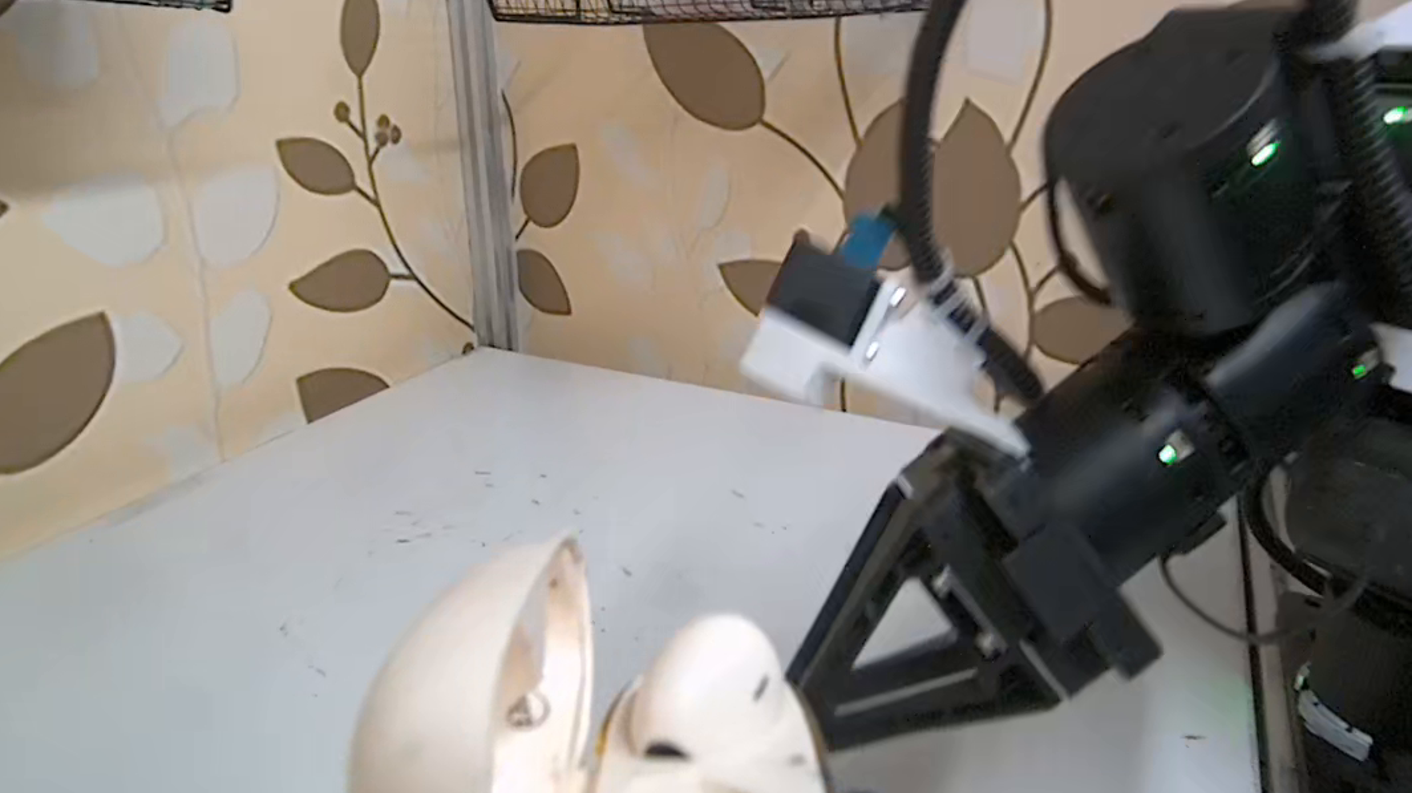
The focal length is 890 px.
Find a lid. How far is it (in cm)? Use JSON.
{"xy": [465, 775], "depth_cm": 6.6}
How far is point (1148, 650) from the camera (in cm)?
24.0
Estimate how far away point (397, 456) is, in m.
0.705
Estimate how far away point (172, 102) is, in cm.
66.7
